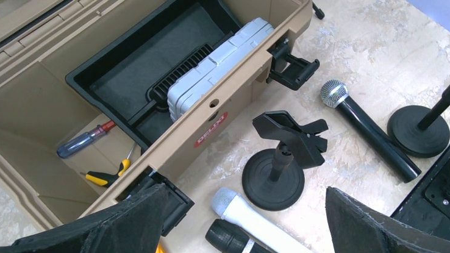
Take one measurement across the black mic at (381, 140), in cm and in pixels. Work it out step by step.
Physical size ~ 22.9 cm
Edge pixels: (325, 84), (417, 176)
Size in pixels = sqrt((417 - 325)**2 + (176 - 84)**2) = 130 px
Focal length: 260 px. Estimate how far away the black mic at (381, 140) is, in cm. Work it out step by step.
Depth = focal length * physical size / size in pixels = 260 * 22.9 / 130 = 45.8 cm
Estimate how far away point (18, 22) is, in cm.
32.7
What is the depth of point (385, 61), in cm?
56.1
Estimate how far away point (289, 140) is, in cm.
25.8
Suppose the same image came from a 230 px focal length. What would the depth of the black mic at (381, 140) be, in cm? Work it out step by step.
Depth = focal length * physical size / size in pixels = 230 * 22.9 / 130 = 40.5 cm
